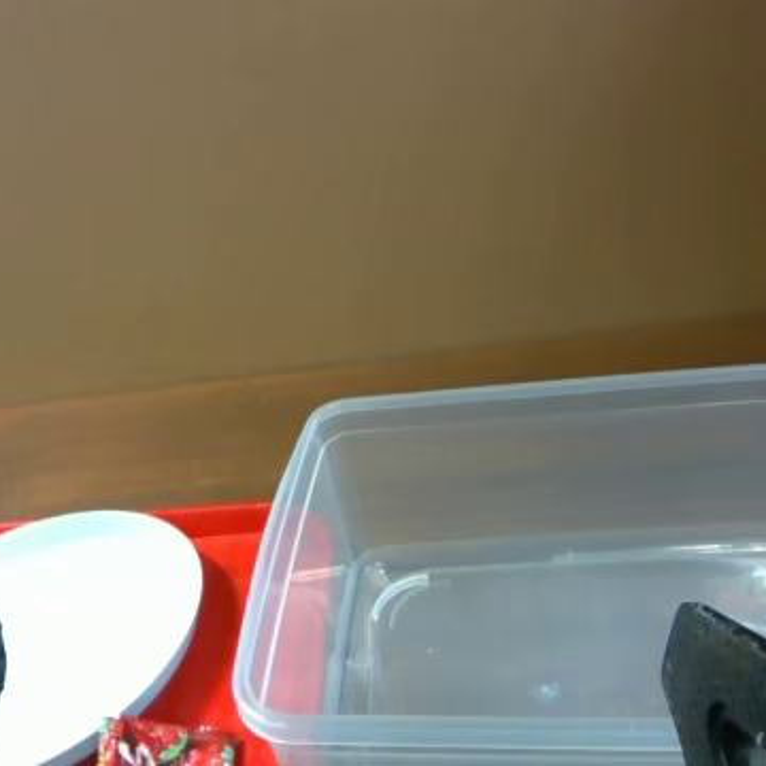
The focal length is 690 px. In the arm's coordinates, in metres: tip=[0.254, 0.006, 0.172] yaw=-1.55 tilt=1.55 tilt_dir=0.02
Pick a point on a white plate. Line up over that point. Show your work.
White plate: at (88, 577)
Spot straight below the gripper: below the image
Error right in the image ≈ -0.170 m
Error up in the image ≈ 0.238 m
Image right, in the arm's axes = (cos(yaw), sin(yaw)) = (cos(-1.55), sin(-1.55)) = (0.021, -1.000)
Image up, in the arm's axes = (-sin(yaw), cos(yaw)) = (1.000, 0.021)
Move = error right × image right + error up × image up = -0.170 × (0.021, -1.000) + 0.238 × (1.000, 0.021) = (0.234, 0.175) m
Target = tip + move = (0.254, 0.006) + (0.234, 0.175) = (0.488, 0.181) m
Length of the move = √(0.234² + 0.175²) = 0.292 m
Lined up before moving (within 0.02 m)? 0.292 ≥ 0.02, so no
